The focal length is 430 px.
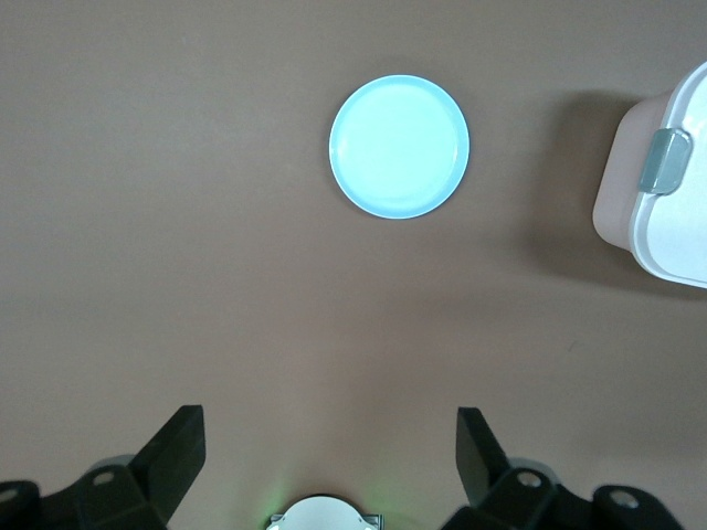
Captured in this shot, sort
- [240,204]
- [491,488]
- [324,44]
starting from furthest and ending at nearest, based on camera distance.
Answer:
[240,204], [324,44], [491,488]

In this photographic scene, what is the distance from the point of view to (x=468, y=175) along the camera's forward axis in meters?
0.593

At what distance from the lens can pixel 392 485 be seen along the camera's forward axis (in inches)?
27.59

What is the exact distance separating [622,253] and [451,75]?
35.2cm

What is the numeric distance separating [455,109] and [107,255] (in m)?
0.532

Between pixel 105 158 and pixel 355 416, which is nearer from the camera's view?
pixel 105 158

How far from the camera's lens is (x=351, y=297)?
2.077 feet

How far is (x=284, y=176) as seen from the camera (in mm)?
596

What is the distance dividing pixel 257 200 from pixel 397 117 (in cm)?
22.3

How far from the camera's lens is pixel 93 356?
656 millimetres

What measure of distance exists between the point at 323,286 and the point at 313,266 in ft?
0.108

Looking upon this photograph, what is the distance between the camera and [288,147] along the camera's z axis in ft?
1.929

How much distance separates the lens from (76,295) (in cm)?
63.6

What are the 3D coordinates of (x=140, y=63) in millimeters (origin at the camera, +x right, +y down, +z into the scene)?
(-288, -275, 566)

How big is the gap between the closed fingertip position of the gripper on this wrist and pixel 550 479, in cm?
8.3

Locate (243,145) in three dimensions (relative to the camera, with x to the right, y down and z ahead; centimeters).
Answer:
(-15.6, -17.1, 58.8)

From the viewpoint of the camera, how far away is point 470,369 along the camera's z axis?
2.150 ft

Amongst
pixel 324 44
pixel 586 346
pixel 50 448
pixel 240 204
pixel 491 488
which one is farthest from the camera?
pixel 50 448

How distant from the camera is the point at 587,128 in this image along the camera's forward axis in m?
0.577

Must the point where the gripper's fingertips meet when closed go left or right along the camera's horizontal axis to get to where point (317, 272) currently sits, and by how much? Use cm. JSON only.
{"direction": "left", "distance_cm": 4.7}

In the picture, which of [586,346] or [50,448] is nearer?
[586,346]

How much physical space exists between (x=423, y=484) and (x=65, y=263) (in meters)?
0.653

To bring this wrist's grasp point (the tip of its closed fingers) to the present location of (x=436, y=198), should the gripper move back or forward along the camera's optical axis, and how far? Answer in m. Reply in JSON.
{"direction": "forward", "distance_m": 0.424}

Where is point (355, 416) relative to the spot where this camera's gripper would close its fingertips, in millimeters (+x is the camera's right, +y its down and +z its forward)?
(7, 170, 510)

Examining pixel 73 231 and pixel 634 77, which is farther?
pixel 73 231

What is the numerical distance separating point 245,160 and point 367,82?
0.196 m

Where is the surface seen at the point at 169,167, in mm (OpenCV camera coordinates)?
(-262, -143, 595)
